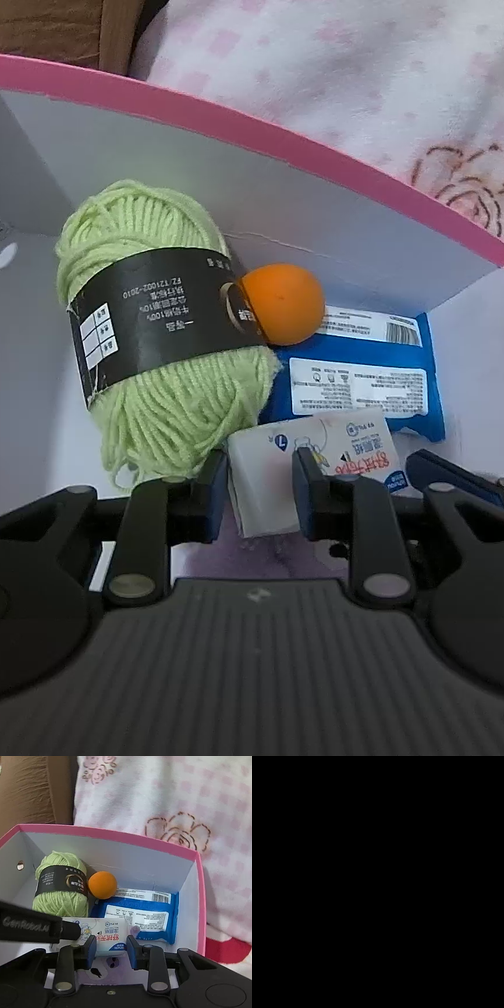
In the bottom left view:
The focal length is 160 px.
[INFO] true width of the orange ball near (x=103, y=885): 3.6 cm
[INFO] point-to-point distance the blue wipes pack near (x=141, y=917)–the brown cushion near (x=3, y=795): 30.6 cm
[INFO] the orange ball near (x=103, y=885) to the green yarn skein near (x=62, y=894) dist: 5.2 cm
